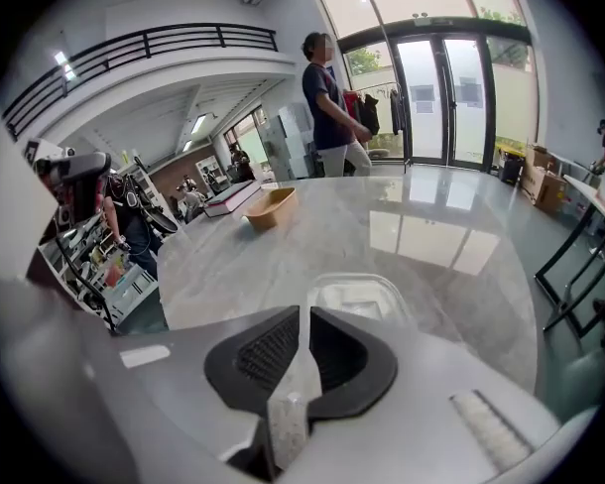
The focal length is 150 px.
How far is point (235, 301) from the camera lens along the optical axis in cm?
23.9

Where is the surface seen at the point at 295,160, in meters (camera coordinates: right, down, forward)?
(-0.179, -1.891, 3.171)

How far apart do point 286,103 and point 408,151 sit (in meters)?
2.94

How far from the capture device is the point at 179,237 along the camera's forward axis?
0.60m

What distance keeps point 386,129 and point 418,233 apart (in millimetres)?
3226

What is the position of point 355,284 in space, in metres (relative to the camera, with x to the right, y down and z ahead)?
(0.076, 0.061, 0.204)

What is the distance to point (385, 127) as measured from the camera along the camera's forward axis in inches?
86.12

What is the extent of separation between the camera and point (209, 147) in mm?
4750

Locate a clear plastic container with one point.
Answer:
[358, 292]

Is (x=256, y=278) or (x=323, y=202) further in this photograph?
(x=323, y=202)

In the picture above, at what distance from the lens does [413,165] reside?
7.404 ft

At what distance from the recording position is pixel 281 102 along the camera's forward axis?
277.8 cm

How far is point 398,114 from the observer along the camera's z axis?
160.5 centimetres

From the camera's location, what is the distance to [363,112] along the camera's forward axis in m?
1.95

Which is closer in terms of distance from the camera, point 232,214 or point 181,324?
point 181,324

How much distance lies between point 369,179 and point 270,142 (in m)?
3.82

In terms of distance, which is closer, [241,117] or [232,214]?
[232,214]

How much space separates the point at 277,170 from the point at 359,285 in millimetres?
4218
